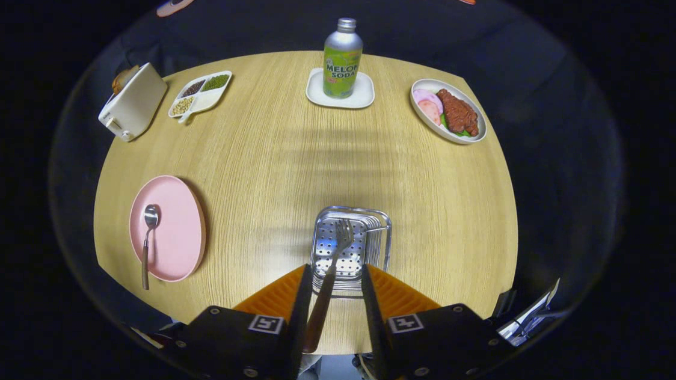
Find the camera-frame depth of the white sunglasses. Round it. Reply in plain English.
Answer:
I can't spot any white sunglasses.
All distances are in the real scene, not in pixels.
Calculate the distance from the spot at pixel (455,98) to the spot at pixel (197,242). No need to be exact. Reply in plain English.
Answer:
Measured in 3D, the distance from the spot at pixel (455,98) to the spot at pixel (197,242) is 598 millimetres.
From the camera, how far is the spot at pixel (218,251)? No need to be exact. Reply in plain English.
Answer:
The distance from the camera to the spot at pixel (218,251) is 246 millimetres.
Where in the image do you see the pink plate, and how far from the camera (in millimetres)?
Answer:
(178,230), 244 millimetres
